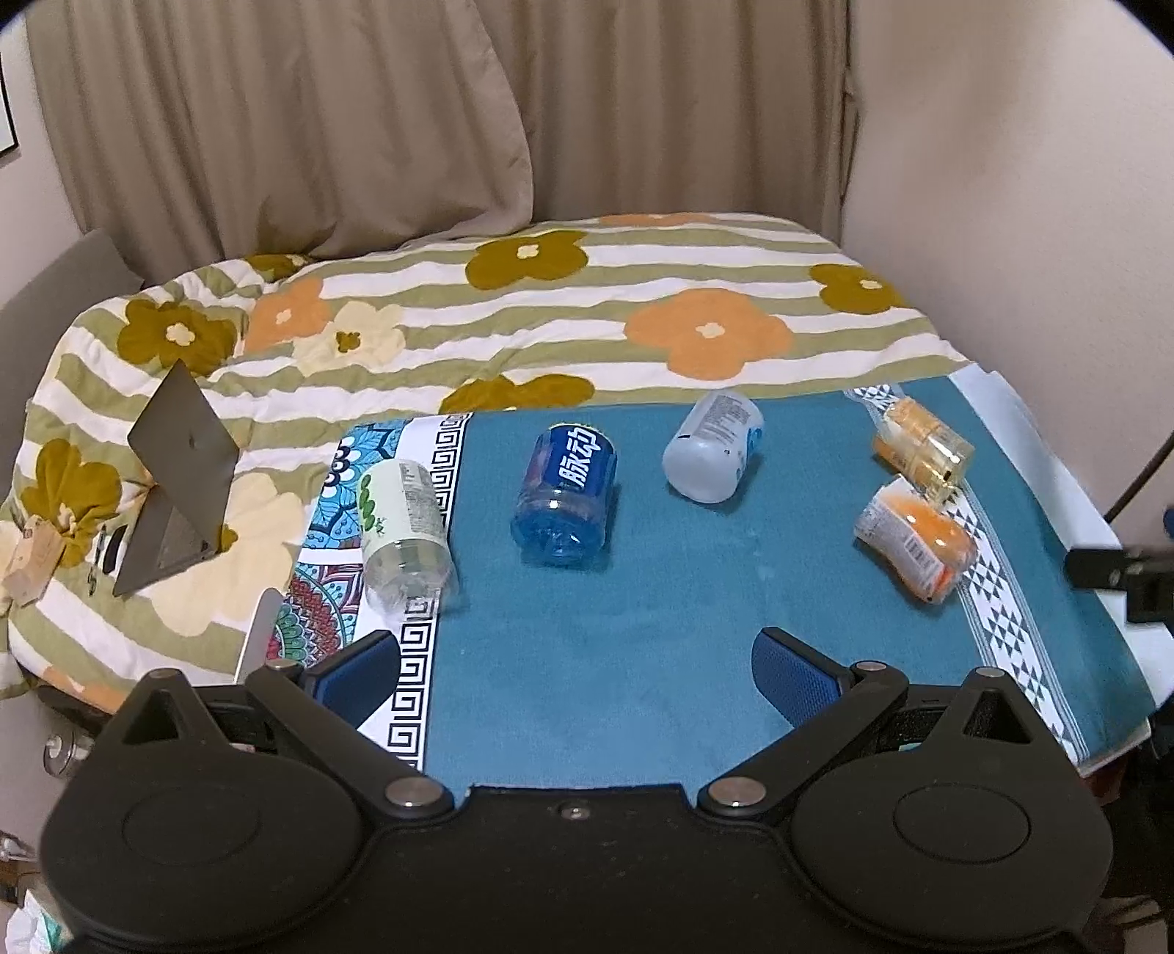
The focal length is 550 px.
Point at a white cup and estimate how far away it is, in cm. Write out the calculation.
Location: (712, 444)
Opposite edges: (679, 429), (747, 463)
Apparent size = sqrt((747 - 679)^2 + (463 - 429)^2) = 76 px
True size: about 5.6 cm
Depth = focal length * true size / apparent size = 550 * 5.6 / 76 = 40.5 cm
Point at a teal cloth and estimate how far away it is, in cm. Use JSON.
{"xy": [624, 624], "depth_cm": 35.5}
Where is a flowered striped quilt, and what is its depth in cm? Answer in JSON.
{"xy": [513, 323], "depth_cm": 99.3}
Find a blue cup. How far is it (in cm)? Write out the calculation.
Location: (565, 488)
Opposite edges: (553, 567), (580, 423)
Apparent size = sqrt((580 - 553)^2 + (567 - 423)^2) = 147 px
True size: about 10.4 cm
Depth = focal length * true size / apparent size = 550 * 10.4 / 147 = 38.9 cm
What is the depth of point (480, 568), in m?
0.392
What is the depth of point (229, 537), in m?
0.672
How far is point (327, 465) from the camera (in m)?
0.759
